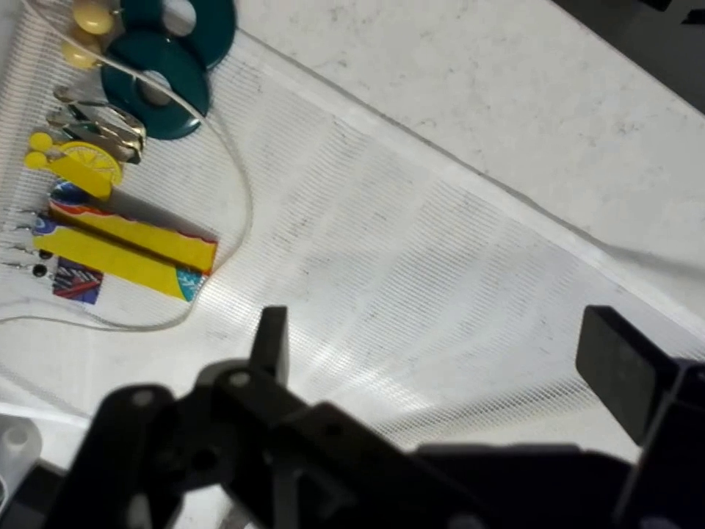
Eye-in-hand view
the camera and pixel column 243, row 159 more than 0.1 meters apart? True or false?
true
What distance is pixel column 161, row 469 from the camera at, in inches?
Close to 3.8 inches.
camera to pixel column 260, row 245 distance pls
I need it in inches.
I'd say 12.7 inches.
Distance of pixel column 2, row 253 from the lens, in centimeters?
Roughly 32.6 centimeters from the viewpoint.
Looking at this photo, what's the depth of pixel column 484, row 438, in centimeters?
It's roughly 37.9 centimeters from the lens.
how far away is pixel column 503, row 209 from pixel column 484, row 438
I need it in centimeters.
Roughly 17.0 centimeters.
